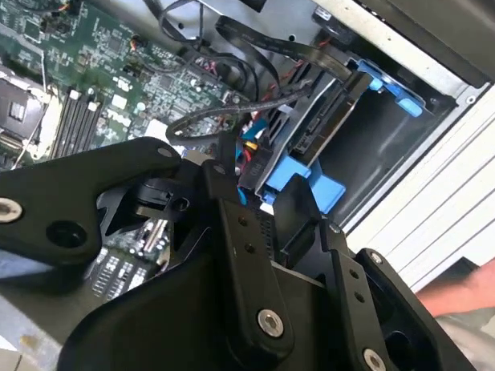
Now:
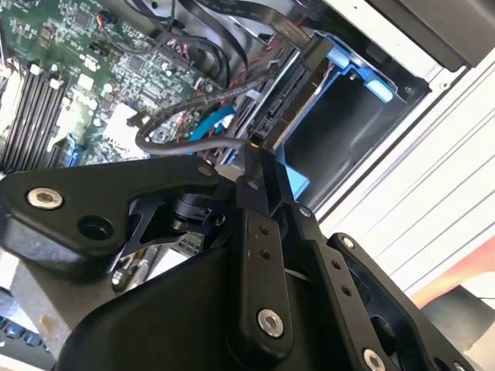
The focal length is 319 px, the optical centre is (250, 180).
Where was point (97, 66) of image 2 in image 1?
[130, 87]
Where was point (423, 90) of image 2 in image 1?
[450, 104]
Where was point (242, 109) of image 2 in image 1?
[273, 121]
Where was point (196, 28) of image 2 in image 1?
[220, 44]
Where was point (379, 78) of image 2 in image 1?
[408, 95]
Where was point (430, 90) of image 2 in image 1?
[457, 105]
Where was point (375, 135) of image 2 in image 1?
[404, 143]
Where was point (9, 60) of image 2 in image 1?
[48, 87]
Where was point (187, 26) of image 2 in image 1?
[212, 43]
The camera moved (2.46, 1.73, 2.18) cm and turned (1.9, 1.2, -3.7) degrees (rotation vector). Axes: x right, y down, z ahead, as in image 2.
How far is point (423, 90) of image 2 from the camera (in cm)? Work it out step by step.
In image 1: (450, 104)
Lens distortion: small
Without the rotation = (450, 104) rotated by (-1.9, -1.2, 3.7) degrees = (444, 129)
Shift in y = 129 - 90 = 39 px
Pixels from centre = 129 - 180 = -51 px
Depth = (focal length · move down - pixels from centre · move ahead) / shift = (319 · 1.73 - (-51) · 2.18) / 39 = (551.87 - (-111.18)) / 39 = 663.05 / 39 = 17.0 cm
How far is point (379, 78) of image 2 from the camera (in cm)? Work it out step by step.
In image 1: (408, 95)
Lens distortion: small
Without the rotation = (408, 95) rotated by (-1.9, -1.2, 3.7) degrees = (403, 117)
Shift in y = 117 - 78 = 39 px
Pixels from centre = 117 - 180 = -63 px
Depth = (focal length · move down - pixels from centre · move ahead) / shift = (319 · 1.73 - (-63) · 2.18) / 39 = (551.87 - (-137.34)) / 39 = 689.21 / 39 = 17.7 cm
